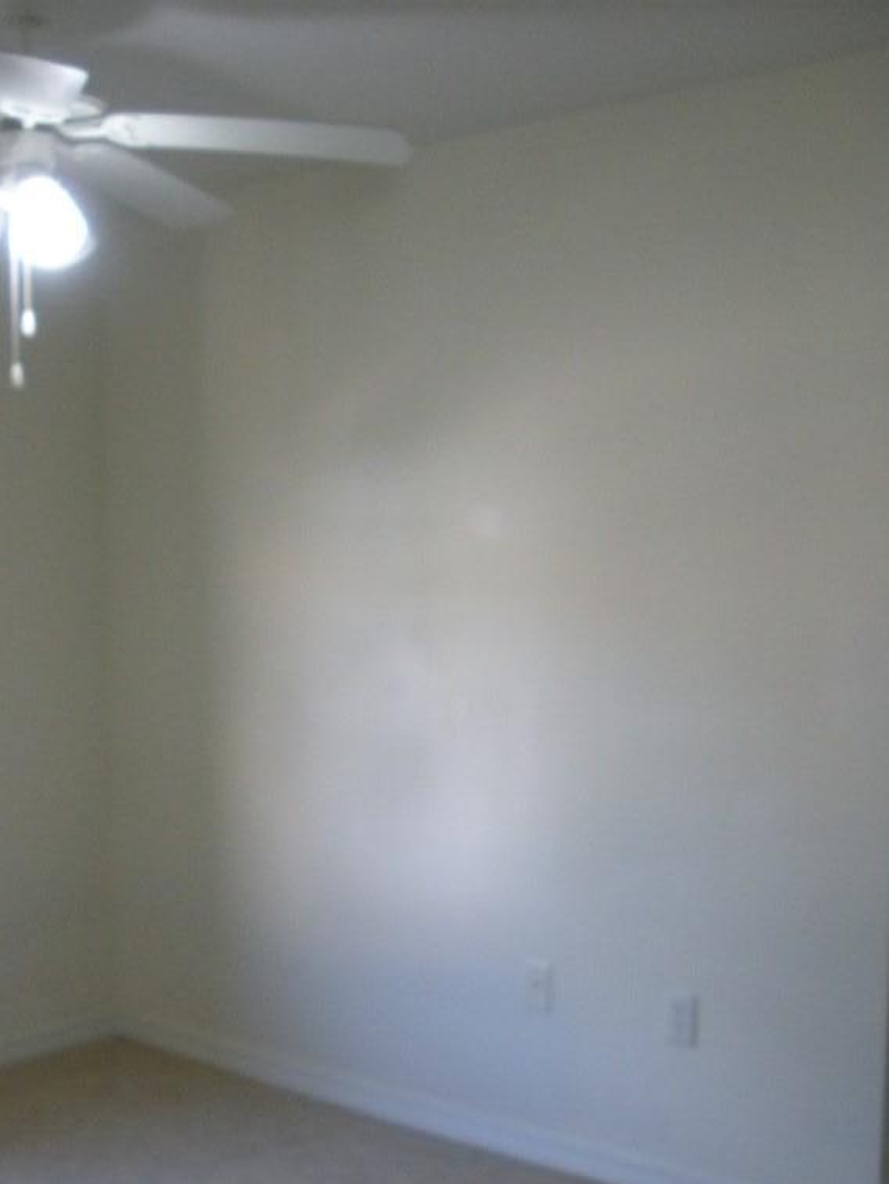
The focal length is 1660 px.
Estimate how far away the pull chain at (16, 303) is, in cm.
295.0
